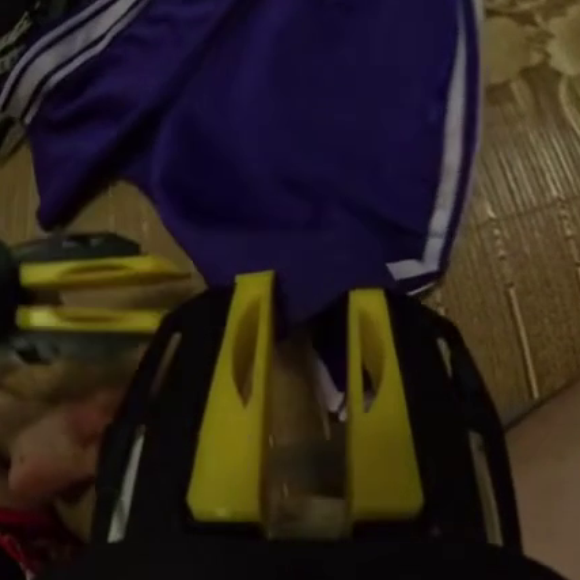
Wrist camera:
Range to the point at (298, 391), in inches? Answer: around 11.2 inches
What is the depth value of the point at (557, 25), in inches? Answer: around 8.6 inches
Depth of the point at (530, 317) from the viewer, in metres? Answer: around 0.221 metres
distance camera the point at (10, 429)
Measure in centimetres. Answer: around 39.6 centimetres
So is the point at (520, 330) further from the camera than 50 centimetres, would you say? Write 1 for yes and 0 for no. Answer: 0
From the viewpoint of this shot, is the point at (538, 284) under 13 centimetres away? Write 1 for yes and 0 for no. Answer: 0
